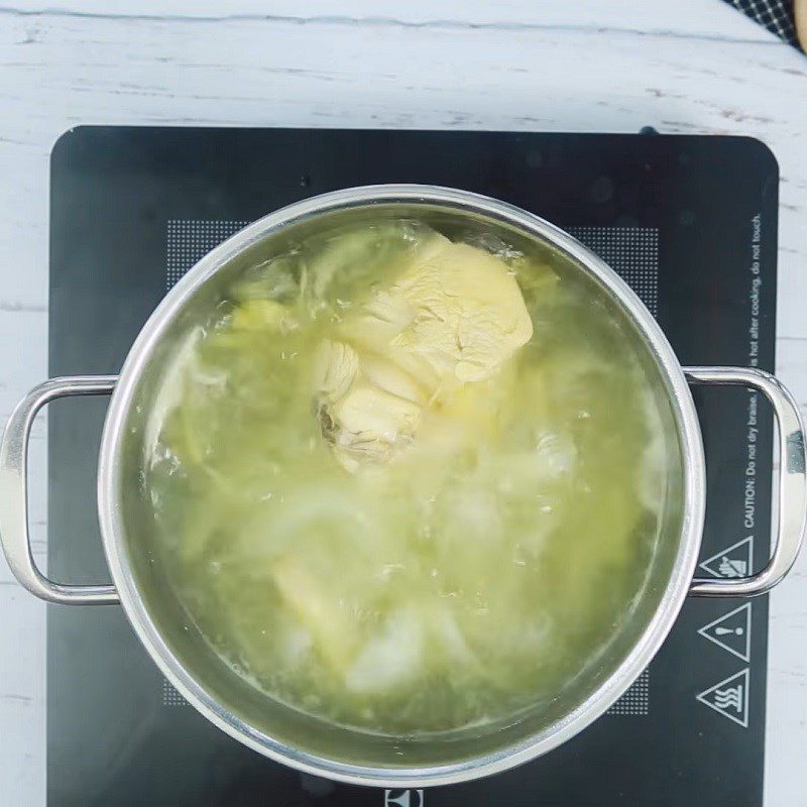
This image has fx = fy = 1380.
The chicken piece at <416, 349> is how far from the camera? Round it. 22 in
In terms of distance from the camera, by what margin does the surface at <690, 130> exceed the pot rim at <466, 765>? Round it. 4 in
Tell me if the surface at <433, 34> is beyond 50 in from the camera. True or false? false
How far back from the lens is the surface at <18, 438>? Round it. 22 in
